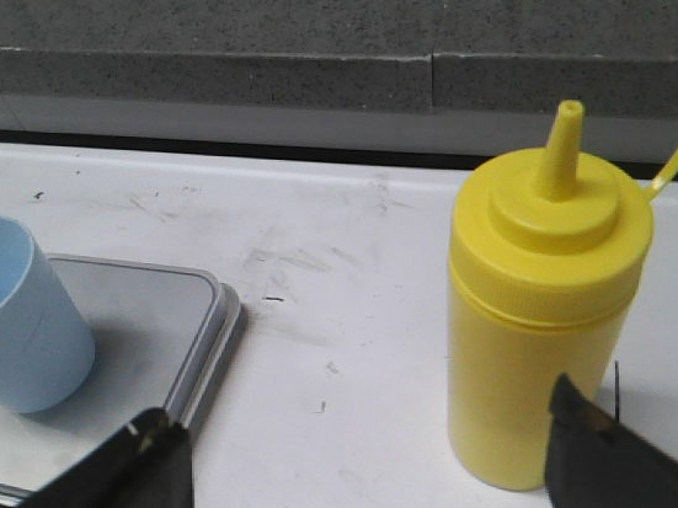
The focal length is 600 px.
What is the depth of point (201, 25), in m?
0.435
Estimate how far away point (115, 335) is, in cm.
34.3
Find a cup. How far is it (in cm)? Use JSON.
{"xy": [28, 349], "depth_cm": 27.7}
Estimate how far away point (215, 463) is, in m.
0.329
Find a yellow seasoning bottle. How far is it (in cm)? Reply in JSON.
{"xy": [554, 224], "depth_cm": 17.5}
